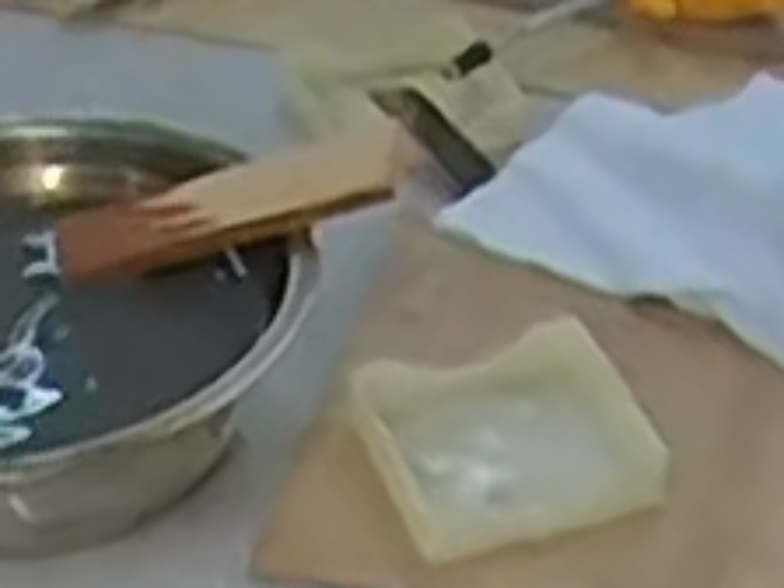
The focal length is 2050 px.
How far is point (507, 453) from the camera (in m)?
0.586
